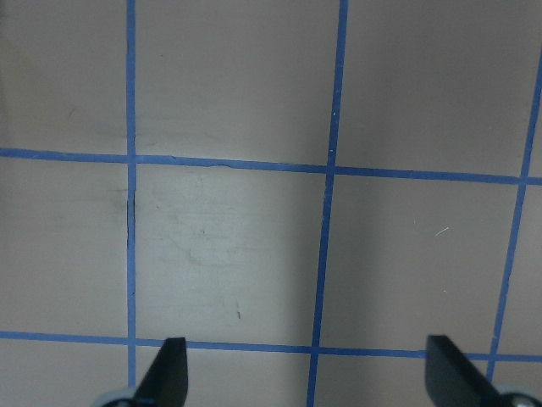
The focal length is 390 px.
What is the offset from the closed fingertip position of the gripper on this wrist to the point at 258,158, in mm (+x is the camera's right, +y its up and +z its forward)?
(-31, 112, 315)

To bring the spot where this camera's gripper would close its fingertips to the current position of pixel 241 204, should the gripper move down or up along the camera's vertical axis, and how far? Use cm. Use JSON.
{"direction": "up", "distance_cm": 5.6}

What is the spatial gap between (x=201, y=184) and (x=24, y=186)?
216mm

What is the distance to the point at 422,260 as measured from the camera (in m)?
0.501

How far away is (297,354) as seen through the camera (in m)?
0.520

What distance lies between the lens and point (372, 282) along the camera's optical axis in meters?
0.505

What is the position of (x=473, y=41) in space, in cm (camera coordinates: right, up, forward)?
(23.3, 18.8, 45.6)

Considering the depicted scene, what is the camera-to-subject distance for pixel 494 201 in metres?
0.490

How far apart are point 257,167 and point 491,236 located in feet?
1.016

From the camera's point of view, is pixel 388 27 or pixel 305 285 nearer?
pixel 388 27

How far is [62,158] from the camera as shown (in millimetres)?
470

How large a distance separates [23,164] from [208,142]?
22.5cm

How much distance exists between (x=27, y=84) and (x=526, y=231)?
0.634 m

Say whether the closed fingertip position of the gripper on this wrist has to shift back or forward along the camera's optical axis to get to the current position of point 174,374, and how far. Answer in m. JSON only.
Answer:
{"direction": "back", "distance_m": 0.032}

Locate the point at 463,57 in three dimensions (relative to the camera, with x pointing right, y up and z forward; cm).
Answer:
(22.2, 17.1, 45.9)

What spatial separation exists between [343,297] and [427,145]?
0.217 meters

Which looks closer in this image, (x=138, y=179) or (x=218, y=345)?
(x=138, y=179)

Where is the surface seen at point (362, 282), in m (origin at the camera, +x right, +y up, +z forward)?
(0.113, -0.103, 0.504)

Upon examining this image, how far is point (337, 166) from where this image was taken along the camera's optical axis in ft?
1.570

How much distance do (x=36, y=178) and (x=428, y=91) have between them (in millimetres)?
482

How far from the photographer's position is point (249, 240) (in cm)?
49.2

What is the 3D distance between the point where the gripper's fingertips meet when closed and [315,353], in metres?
0.388

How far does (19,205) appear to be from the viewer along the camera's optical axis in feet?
1.569

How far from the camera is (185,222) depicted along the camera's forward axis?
48.6 centimetres

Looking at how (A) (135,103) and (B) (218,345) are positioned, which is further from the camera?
(B) (218,345)
